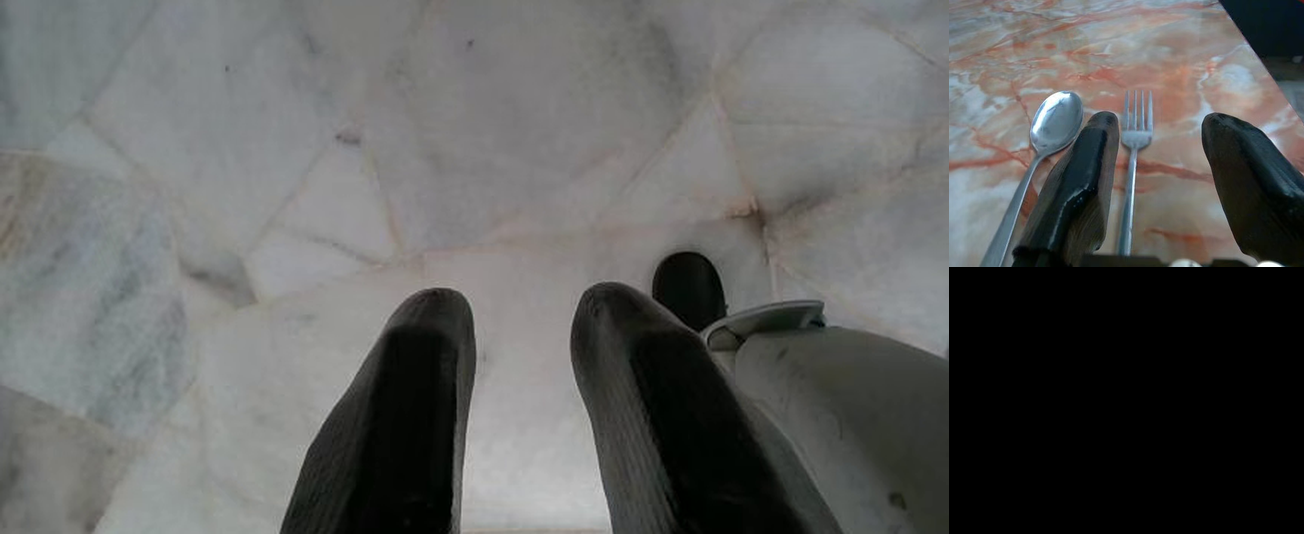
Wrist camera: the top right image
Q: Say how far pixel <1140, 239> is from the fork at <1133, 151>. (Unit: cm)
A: 5.5cm
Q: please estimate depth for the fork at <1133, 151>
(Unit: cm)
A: 14.7cm
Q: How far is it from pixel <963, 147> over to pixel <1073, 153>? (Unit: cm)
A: 15.2cm
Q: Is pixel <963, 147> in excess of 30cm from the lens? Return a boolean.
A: False
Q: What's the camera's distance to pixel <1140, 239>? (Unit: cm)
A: 11.1cm
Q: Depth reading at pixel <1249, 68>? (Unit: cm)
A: 21.9cm
